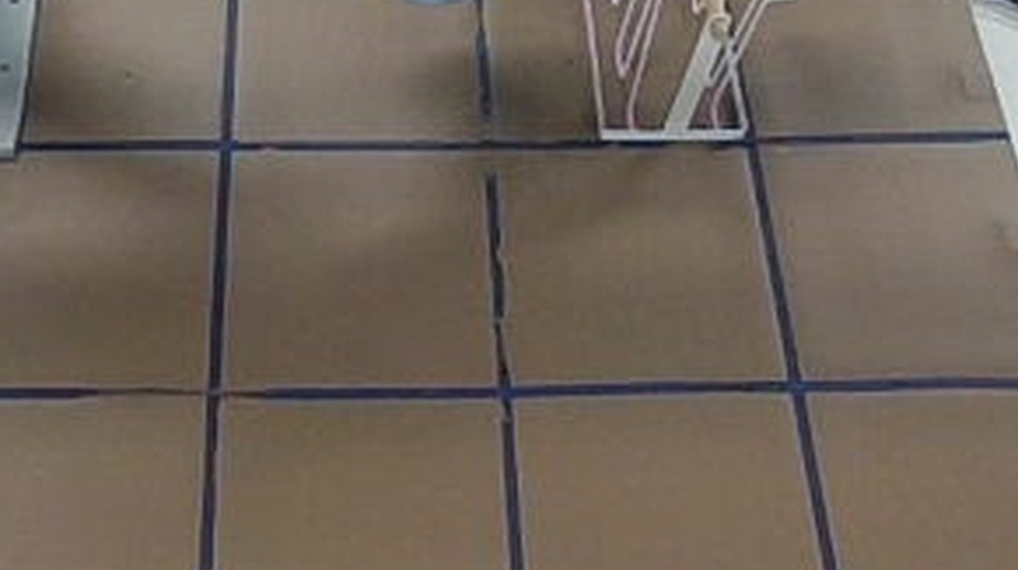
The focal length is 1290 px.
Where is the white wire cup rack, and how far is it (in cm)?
(662, 68), 120.7 cm
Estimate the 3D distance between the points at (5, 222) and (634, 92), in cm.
58.0
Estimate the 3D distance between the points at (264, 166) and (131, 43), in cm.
19.2
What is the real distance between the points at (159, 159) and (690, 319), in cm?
49.1
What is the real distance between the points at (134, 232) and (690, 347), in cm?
48.9
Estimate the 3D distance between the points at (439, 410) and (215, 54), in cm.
41.3
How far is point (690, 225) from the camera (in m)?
1.14
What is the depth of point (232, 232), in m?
1.14
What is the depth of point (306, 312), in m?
1.10
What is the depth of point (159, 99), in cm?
121.0
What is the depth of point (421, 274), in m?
1.12
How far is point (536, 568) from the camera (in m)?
0.99
